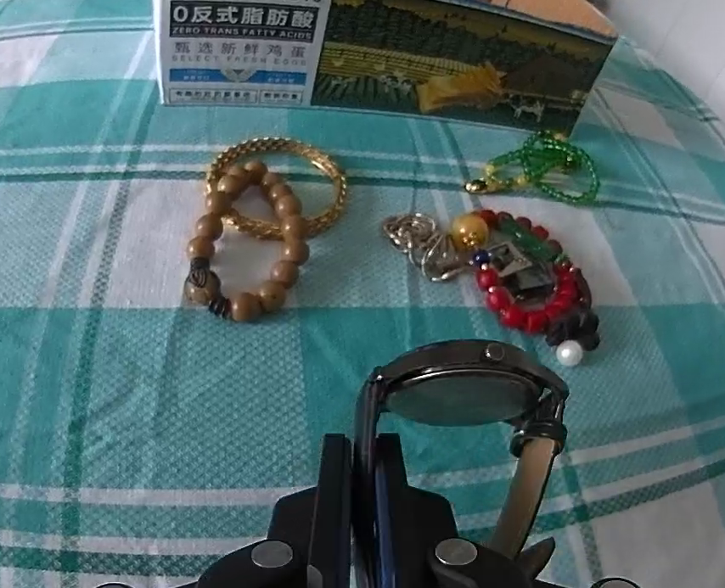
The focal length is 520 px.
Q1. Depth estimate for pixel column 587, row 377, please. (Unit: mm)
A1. 211

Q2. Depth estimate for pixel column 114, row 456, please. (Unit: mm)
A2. 148

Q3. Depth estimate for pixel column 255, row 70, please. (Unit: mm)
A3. 264

